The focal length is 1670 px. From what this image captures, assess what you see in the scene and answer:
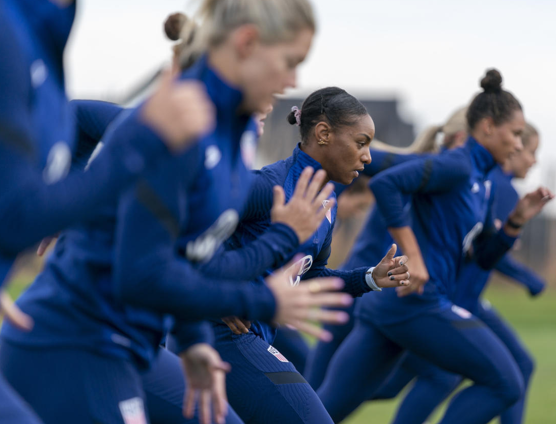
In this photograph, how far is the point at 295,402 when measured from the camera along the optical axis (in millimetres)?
6089

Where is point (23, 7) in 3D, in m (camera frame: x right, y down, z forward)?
(-0.59, -0.47, 3.83)

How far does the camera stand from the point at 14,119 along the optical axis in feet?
11.4

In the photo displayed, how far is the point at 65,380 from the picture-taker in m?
4.14

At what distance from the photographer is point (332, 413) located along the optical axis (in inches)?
376

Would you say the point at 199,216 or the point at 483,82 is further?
the point at 483,82

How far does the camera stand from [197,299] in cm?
391

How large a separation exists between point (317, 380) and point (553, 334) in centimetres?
1932

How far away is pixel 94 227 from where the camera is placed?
428cm

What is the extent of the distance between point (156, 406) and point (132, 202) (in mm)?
1517

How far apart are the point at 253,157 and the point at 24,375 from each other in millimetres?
1040

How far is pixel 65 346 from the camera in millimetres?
4172

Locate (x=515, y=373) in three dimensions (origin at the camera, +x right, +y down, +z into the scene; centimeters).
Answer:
(125, 85, 878)

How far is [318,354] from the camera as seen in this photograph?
10874mm

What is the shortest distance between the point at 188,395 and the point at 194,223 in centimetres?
68

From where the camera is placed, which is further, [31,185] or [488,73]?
[488,73]

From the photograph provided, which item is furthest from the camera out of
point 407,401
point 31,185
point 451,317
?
point 407,401

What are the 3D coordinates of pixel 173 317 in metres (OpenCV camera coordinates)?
(-0.28, 0.28, 4.38)

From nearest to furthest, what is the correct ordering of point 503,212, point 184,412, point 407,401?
point 184,412 < point 407,401 < point 503,212

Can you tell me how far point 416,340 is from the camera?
8.94 metres

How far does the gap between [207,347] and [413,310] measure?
4646 mm

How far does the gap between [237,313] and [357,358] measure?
5550 millimetres

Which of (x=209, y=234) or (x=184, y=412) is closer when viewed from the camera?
(x=209, y=234)
